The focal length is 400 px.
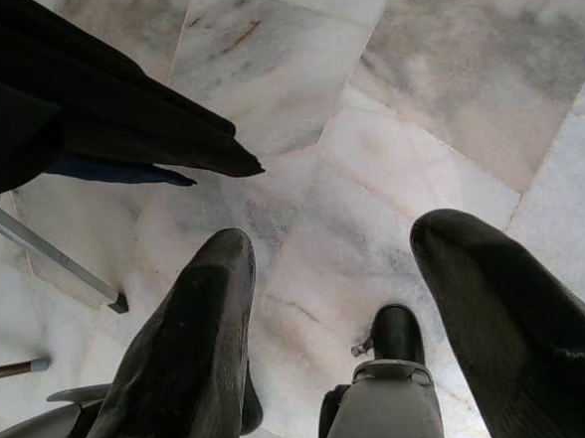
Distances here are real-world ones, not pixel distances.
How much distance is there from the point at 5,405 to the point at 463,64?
3.549 feet

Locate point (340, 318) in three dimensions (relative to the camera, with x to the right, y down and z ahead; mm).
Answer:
(77, 160, 641)

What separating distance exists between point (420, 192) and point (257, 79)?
0.344 m

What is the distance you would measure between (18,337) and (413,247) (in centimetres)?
96.3

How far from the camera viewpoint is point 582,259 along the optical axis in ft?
1.855

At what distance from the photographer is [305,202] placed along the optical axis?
0.668 metres

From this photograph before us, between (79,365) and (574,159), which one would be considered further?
(79,365)

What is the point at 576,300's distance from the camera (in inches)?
2.51

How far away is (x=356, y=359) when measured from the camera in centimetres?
63.1

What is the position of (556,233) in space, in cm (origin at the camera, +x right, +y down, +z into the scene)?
(37.8, 2.1, 57.5)

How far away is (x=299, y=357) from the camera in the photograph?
2.151ft

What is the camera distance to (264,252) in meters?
0.682

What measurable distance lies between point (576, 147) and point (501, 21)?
218 mm

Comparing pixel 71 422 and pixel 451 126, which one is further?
pixel 451 126

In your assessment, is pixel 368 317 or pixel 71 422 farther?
pixel 368 317

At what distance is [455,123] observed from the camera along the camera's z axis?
61.6 centimetres

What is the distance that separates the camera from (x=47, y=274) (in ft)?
2.643
